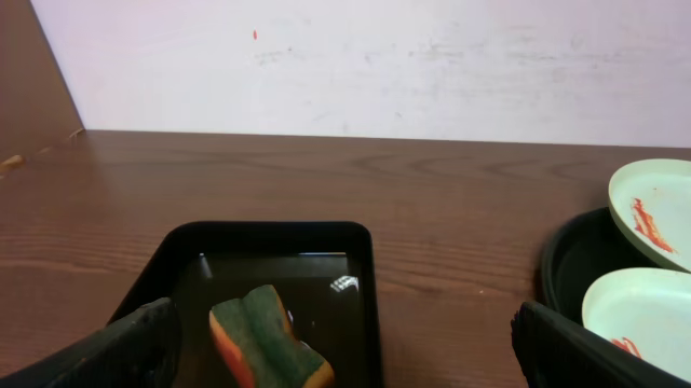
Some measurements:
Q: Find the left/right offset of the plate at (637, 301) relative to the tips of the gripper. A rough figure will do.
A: Right: 10 in.
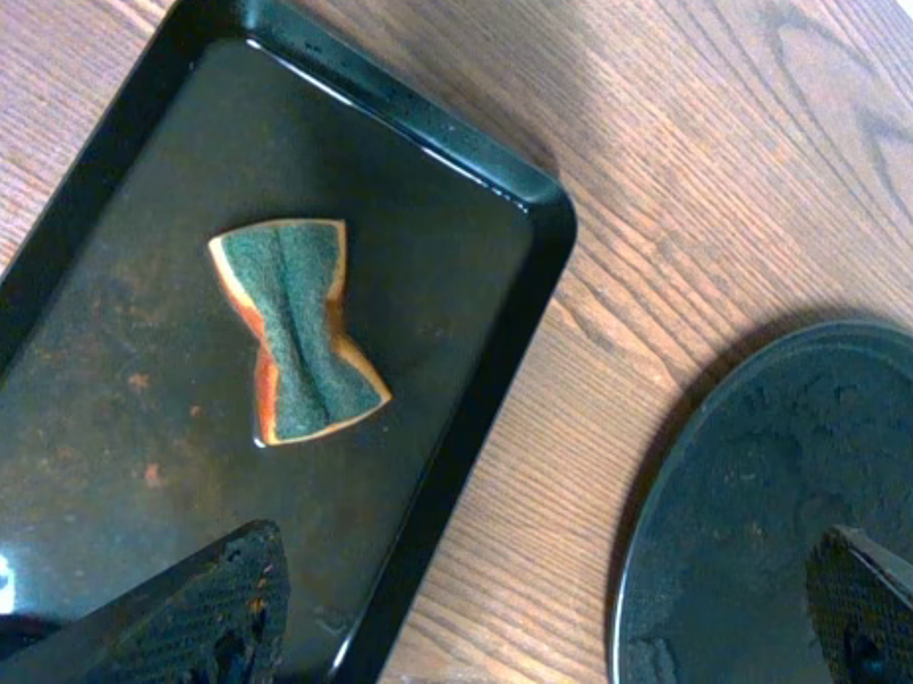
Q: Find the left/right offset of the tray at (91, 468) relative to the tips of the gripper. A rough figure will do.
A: Left: 7 in.
